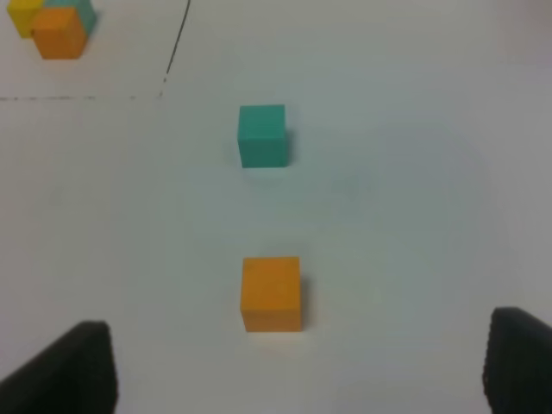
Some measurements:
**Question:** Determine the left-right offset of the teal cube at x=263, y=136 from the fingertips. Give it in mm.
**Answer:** left: 12

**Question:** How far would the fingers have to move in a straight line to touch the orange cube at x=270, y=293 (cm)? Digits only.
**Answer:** 23.1

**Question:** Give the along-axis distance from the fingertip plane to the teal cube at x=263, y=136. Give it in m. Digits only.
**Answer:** 0.332

